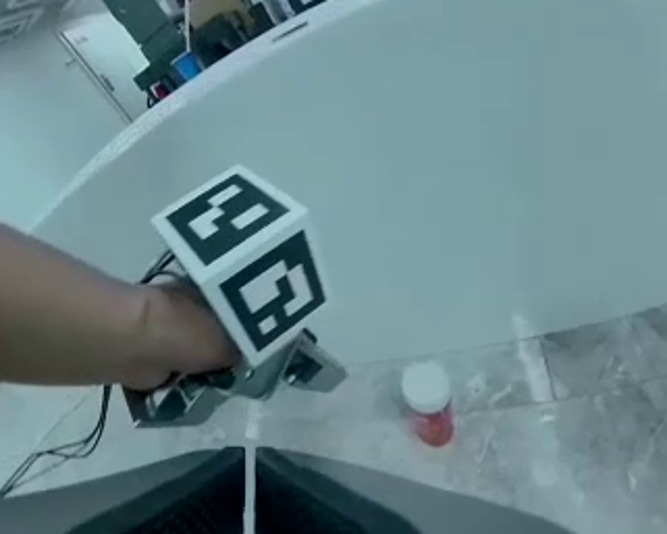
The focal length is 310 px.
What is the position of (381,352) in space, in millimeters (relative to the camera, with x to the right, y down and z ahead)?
(95, 162, 603)

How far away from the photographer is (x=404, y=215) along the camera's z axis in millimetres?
384

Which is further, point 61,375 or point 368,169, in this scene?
point 368,169

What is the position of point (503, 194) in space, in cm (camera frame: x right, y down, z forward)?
(19.9, -8.4, 36.1)

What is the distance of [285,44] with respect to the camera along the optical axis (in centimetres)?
25.1

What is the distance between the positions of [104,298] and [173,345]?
0.152 feet

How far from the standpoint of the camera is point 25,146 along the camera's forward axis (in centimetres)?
230.1

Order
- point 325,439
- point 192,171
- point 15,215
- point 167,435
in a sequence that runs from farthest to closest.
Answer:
1. point 15,215
2. point 167,435
3. point 325,439
4. point 192,171

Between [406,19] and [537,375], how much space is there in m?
0.550

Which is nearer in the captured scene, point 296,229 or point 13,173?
point 296,229

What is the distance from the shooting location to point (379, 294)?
487mm

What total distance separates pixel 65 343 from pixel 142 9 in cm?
374.9

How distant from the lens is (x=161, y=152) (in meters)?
0.314

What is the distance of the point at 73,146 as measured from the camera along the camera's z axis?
9.585 ft

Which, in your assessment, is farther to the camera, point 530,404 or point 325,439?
point 325,439

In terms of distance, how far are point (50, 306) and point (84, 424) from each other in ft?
3.397

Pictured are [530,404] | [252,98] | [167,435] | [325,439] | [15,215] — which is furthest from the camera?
[15,215]

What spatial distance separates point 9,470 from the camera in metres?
0.668

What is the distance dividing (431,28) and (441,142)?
110 mm

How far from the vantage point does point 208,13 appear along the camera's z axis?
2229mm

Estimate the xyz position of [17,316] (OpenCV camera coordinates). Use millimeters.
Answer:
(-146, 21, 99)

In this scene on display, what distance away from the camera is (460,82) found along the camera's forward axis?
0.905ft

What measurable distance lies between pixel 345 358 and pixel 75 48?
538.1 centimetres
